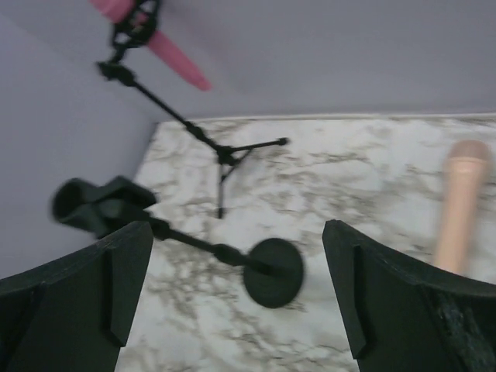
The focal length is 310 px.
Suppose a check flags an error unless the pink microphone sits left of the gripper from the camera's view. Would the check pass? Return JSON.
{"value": "yes"}
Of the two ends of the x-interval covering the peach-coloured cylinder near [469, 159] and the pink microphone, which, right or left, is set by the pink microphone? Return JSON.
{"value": "left"}
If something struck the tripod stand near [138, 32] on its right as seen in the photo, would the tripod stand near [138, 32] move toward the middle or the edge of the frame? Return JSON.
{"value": "the edge"}
